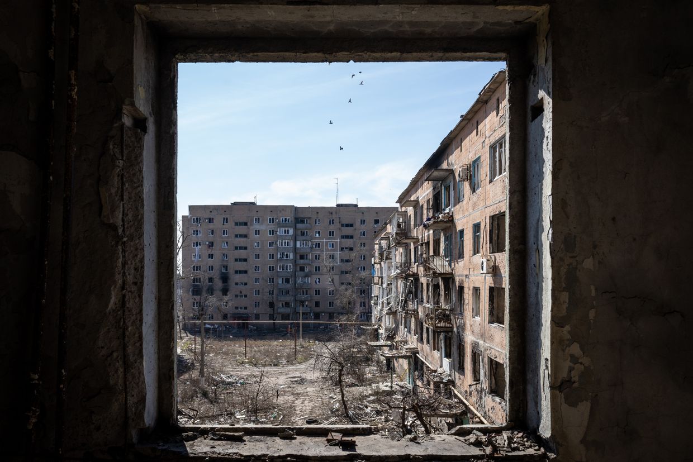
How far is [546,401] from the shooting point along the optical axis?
7.68 ft

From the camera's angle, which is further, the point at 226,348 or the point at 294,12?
the point at 226,348

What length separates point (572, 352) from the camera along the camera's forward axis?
2.29m

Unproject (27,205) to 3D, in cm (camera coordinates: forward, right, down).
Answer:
(224, -162, -13)

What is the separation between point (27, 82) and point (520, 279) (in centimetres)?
290

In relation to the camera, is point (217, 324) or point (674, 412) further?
point (217, 324)

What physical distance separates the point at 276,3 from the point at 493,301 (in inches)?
545

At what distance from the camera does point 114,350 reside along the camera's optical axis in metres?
2.28

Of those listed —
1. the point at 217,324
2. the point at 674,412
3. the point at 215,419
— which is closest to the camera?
the point at 674,412

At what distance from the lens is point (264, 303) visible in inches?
2037

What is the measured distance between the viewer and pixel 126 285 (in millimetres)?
2312

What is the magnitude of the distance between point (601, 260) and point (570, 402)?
0.75 m

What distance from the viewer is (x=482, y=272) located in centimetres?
1503

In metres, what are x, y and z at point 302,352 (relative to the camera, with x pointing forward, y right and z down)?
(34.88, -3.46, 9.55)

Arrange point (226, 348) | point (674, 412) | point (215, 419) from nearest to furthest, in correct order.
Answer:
point (674, 412), point (215, 419), point (226, 348)

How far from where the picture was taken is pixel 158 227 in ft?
8.73

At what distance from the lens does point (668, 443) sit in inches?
89.0

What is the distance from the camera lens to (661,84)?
92.7 inches

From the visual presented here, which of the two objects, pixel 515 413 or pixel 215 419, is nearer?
pixel 515 413

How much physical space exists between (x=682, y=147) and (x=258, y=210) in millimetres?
51516

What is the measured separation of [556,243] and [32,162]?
2729mm

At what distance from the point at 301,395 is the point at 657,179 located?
21.5 meters

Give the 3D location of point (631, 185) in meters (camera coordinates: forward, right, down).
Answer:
(2.33, 1.50, -0.24)
